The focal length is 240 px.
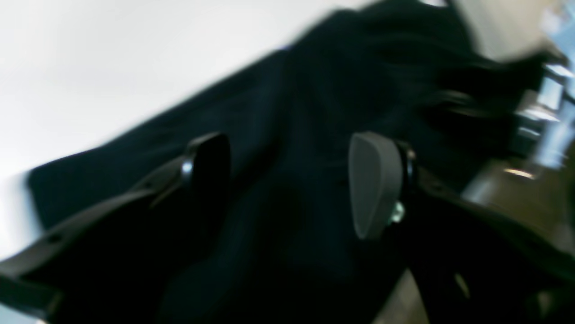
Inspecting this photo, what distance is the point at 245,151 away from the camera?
16.9 centimetres

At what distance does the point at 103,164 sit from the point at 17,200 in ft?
0.17

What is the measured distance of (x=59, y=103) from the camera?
0.533 ft

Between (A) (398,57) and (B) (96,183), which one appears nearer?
(B) (96,183)

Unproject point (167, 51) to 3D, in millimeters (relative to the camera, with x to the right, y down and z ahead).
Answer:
(-100, -91, 195)

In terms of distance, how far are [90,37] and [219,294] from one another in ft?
0.69

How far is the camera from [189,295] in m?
0.16

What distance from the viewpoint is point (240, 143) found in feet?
0.56

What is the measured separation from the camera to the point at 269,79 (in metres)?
0.20

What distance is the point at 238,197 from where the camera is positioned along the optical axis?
164 mm

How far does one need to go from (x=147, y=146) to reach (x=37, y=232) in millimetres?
77

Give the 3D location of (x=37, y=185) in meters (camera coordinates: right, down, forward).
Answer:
(-0.155, 0.012, 0.145)

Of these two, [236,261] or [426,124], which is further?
[426,124]

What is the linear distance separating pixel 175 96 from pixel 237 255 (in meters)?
0.13

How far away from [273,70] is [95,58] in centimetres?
13.2

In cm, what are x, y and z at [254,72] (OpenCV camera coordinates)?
(-3.2, -7.6, 20.3)

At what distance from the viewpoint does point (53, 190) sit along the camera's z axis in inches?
5.61

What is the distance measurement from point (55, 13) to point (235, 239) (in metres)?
0.22

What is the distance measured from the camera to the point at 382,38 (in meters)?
0.23

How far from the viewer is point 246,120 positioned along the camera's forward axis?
17.8 centimetres

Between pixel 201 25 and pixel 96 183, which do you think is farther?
pixel 201 25
